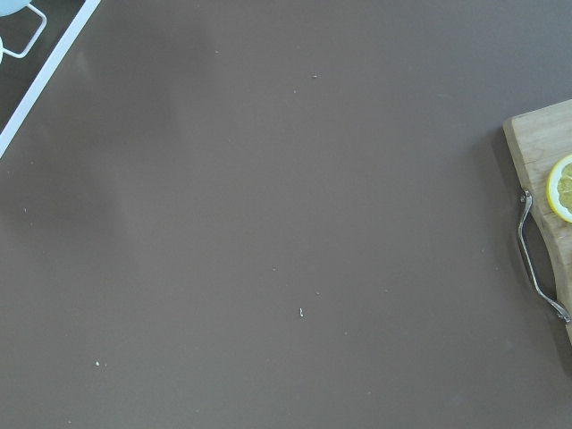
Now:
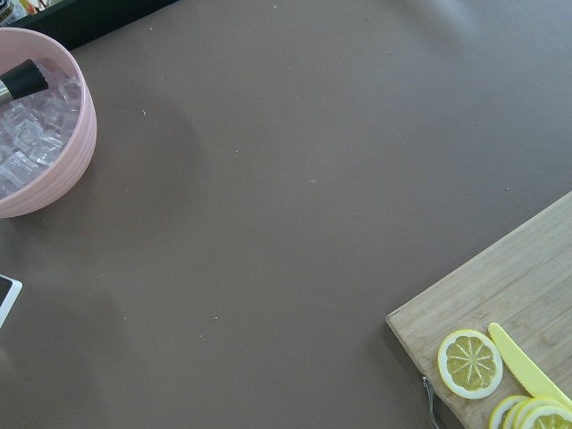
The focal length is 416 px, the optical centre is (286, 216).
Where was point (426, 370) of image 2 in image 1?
[533, 183]
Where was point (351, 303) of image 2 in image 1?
[469, 98]
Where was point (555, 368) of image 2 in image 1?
out of view
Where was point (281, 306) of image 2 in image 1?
[390, 82]
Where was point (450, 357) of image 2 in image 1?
[564, 175]
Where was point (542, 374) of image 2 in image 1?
out of view
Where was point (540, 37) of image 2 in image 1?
out of view
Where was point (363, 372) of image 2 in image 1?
[459, 171]
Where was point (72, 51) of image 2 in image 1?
out of view
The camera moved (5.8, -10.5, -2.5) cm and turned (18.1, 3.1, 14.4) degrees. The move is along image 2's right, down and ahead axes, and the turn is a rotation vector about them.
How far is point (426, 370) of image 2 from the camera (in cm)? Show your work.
Match in image 1: (533, 183)
Lens distortion: small
Corrected for the turn = (533, 183) rotated by (-18.1, -3.1, -14.4) degrees = (505, 257)
Disparity in y = 257 - 370 = -113 px
Pixels from centre = 257 - 216 = 41 px
Depth = (focal length * move down - pixels from centre * move ahead) / disparity = (416 * (-10.5) - 41 * (-2.5)) / (-113) = (-4368 - (-102.5)) / (-113) = -4265.5 / (-113) = 37.7 cm
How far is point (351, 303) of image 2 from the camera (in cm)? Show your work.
Match in image 1: (469, 98)
Lens distortion: small
Corrected for the turn = (469, 98) rotated by (-18.1, -3.1, -14.4) degrees = (418, 196)
Disparity in y = 196 - 303 = -107 px
Pixels from centre = 196 - 216 = -20 px
Depth = (focal length * move down - pixels from centre * move ahead) / disparity = (416 * (-10.5) - (-20) * (-2.5)) / (-107) = (-4368 - 50) / (-107) = -4418 / (-107) = 41.3 cm
